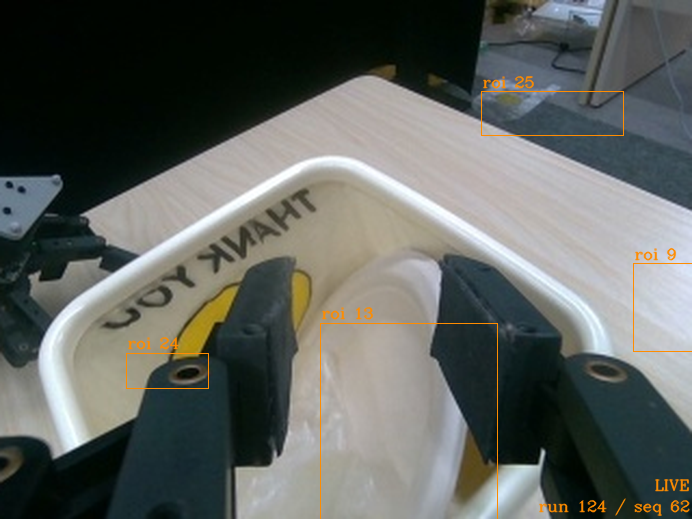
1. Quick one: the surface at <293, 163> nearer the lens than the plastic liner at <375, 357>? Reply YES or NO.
NO
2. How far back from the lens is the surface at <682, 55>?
182.1 cm
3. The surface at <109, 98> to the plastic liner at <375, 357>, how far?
112.4 cm
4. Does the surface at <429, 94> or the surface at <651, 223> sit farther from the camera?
The surface at <429, 94>
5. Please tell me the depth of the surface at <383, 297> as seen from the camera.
22.4 cm
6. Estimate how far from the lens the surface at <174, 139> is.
124.1 cm
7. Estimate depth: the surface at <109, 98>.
108.2 cm
